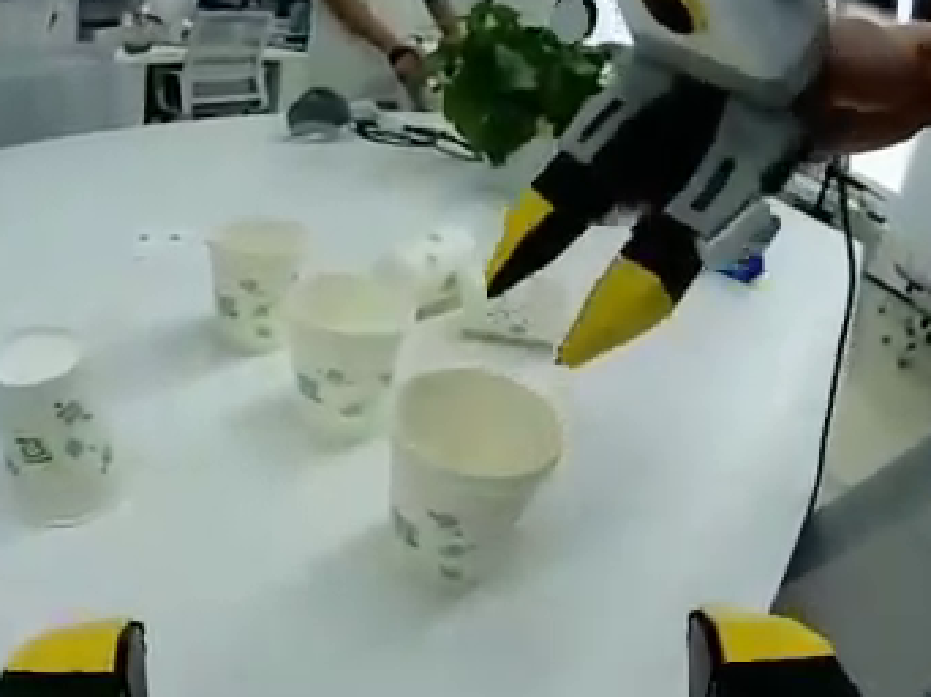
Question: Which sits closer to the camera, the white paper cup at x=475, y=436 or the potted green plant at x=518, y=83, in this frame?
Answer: The white paper cup.

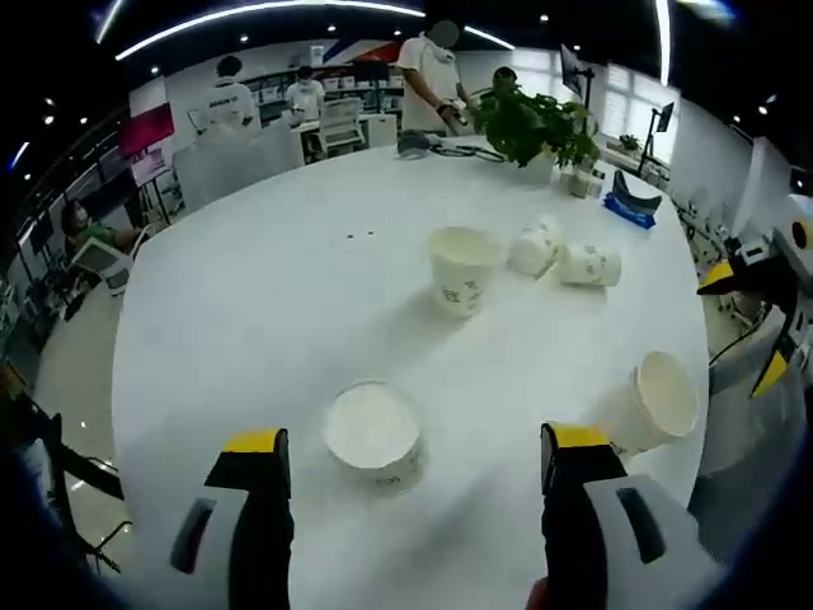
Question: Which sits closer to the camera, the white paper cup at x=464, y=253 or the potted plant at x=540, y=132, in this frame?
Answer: The white paper cup.

